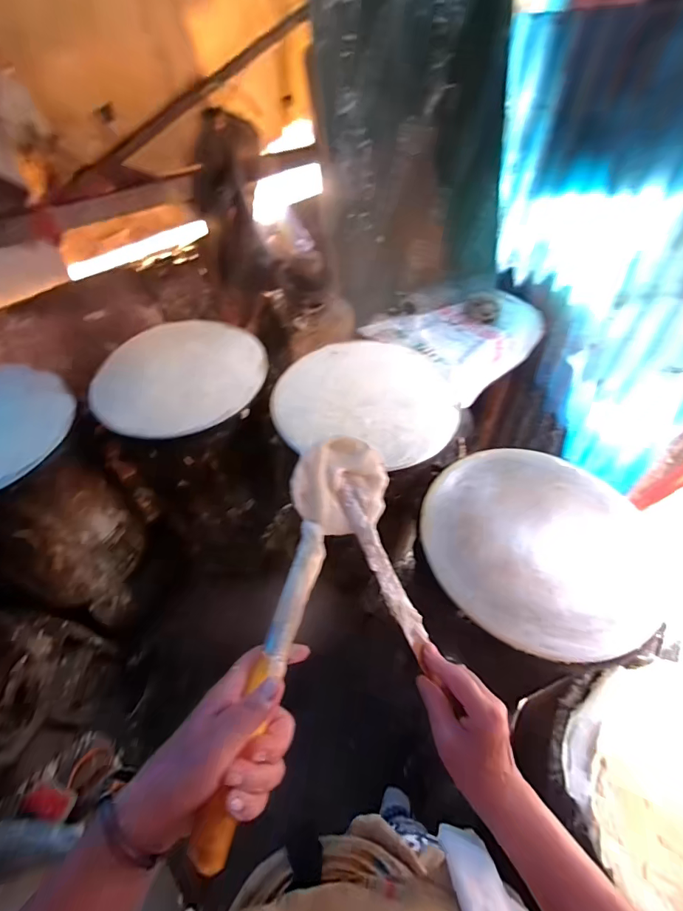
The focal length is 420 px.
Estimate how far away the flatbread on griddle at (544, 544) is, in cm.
70.8
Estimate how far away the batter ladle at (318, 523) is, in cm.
35.3
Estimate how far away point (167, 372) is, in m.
0.881
